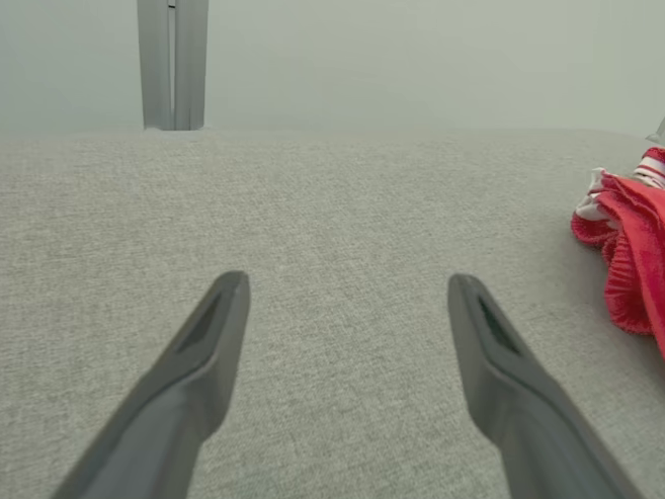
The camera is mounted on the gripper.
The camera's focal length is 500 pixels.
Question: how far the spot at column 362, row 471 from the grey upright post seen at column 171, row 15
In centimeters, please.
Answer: Just about 56cm.

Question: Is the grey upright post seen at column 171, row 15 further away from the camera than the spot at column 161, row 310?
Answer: Yes.

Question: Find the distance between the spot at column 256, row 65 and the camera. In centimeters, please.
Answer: It's about 63cm away.

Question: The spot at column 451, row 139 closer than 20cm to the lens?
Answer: No.

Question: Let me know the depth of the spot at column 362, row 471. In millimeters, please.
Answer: The camera is 151mm from the spot at column 362, row 471.

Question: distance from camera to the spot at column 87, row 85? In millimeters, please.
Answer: Its depth is about 562mm.

